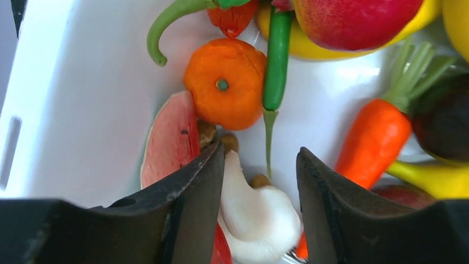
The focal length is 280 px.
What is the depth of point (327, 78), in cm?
23.6
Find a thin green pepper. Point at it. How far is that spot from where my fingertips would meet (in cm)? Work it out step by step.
Where the fingertips would meet: pixel (259, 153), depth: about 14.9 cm
Thin green pepper: pixel (280, 17), depth: about 19.4 cm
Ahead = object depth - fingertip depth = 19.4 - 14.9 = 4.5 cm
Right of the fingertips: about 1.4 cm
Down from the fingertips: about -8.8 cm
Straight-line distance = sqrt(ahead^2 + right^2 + down^2) = sqrt(4.5^2 + 1.4^2 + (-8.8)^2) = 10.0 cm
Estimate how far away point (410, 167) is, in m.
0.219
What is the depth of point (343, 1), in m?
0.138
